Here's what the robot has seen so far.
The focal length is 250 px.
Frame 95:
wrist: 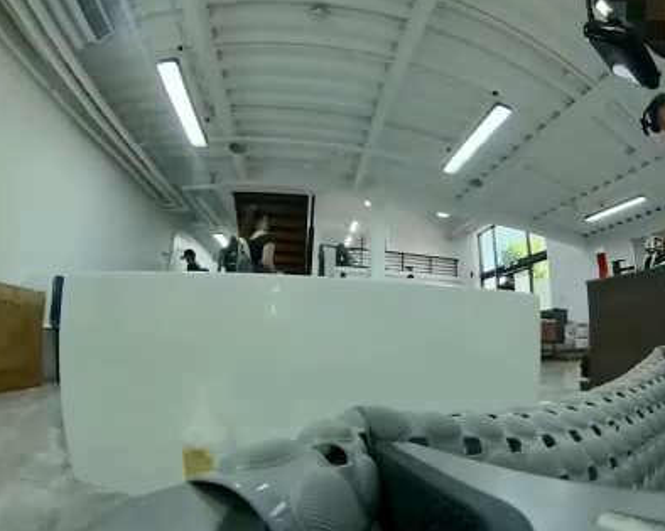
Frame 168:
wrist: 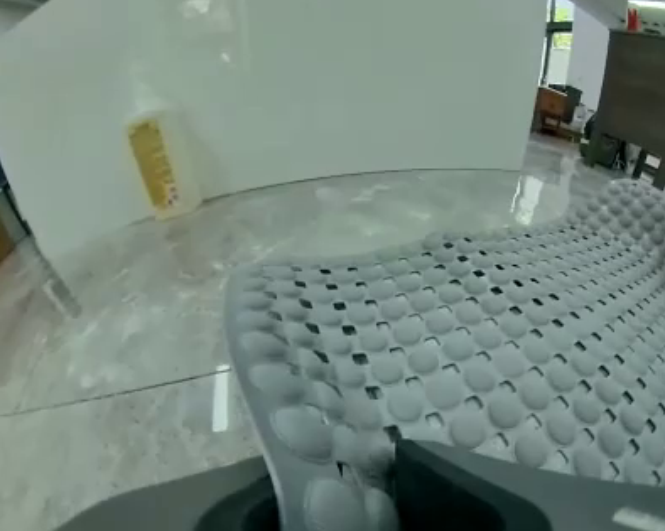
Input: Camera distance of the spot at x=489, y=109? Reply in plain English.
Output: Looks like 2 feet.
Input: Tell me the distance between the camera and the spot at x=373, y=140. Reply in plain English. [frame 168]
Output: Close to 2 feet.
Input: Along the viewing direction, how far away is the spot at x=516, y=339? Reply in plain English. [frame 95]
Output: About 2 feet.
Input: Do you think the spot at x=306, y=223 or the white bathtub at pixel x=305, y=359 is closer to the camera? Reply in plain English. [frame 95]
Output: The white bathtub at pixel x=305, y=359, it seems.
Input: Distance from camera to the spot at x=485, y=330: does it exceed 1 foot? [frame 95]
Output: yes
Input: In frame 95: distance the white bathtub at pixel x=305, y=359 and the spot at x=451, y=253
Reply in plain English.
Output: The distance is about 18 feet.
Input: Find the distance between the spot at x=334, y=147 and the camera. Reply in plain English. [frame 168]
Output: It's about 2 feet away.
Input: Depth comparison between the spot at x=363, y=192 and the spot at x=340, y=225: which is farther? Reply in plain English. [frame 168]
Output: Looks like the spot at x=363, y=192.
